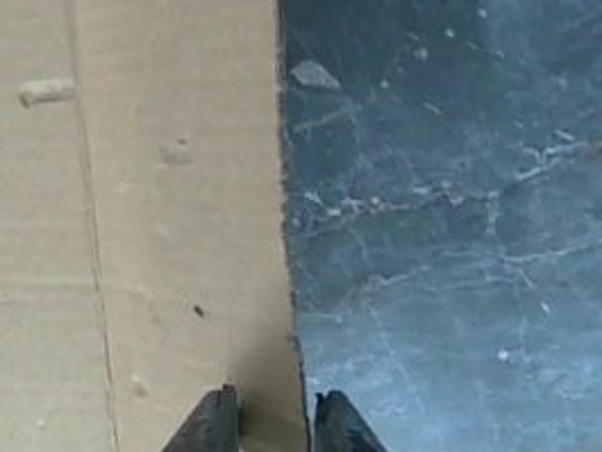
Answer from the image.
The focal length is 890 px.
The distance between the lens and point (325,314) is 20.7 centimetres.
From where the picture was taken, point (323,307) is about 20.6 centimetres away.
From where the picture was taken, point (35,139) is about 17.2 centimetres away.
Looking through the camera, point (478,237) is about 18.6 centimetres away.
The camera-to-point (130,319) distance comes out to 17.0 centimetres.
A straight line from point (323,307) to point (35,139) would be 7.5 centimetres long.
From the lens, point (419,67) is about 17.4 centimetres away.
